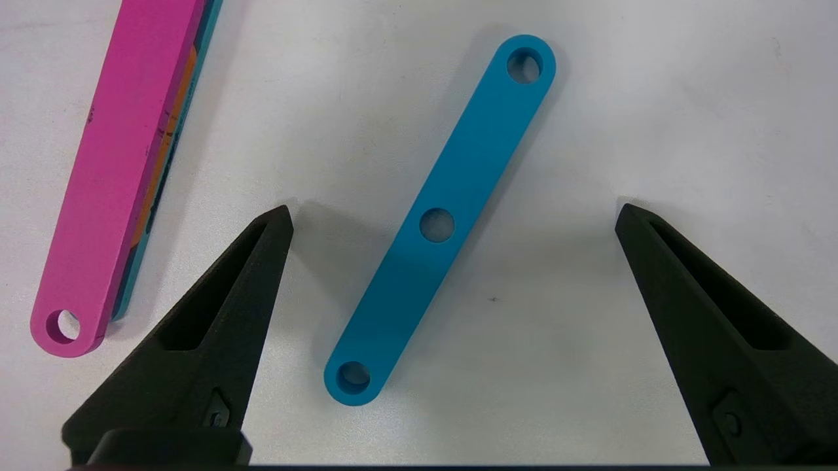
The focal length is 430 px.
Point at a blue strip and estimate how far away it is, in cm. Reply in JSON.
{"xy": [440, 223], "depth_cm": 12.6}
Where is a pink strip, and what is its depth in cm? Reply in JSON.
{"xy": [118, 176], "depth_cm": 11.6}
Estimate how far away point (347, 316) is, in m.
0.133
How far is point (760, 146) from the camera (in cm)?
13.0
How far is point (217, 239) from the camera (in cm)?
13.2
